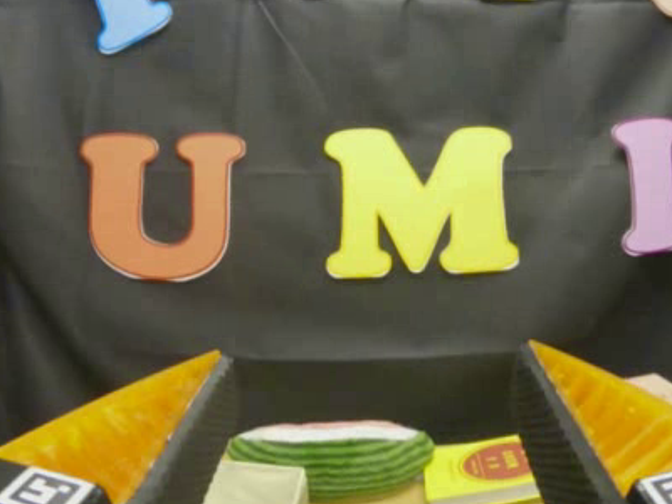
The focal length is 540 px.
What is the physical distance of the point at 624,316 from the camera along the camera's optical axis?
3.178ft

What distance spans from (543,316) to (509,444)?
0.290 m

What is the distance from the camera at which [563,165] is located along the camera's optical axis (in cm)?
94.4

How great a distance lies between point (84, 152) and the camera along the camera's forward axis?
3.147 ft

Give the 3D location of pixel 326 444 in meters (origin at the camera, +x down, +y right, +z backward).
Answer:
(0.319, -0.017, -0.727)

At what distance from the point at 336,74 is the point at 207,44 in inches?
10.35

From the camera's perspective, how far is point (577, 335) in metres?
0.972

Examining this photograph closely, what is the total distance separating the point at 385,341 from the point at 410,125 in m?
0.456

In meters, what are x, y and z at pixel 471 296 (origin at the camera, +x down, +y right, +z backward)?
(0.100, 0.243, -0.971)

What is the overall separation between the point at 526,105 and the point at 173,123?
669mm

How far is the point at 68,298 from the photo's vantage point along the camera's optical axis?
97.4cm

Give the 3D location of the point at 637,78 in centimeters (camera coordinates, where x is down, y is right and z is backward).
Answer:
(-37.7, 61.3, -91.8)

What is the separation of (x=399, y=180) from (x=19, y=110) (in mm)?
778

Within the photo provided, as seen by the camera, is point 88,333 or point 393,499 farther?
point 88,333

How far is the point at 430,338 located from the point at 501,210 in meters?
0.298

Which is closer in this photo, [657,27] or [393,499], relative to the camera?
[393,499]

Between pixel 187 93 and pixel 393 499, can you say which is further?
pixel 187 93

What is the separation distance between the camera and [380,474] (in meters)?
0.708

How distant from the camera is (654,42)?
904 millimetres

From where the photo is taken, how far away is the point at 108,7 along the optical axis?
0.932 metres

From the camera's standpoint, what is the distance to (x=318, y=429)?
30.89 inches
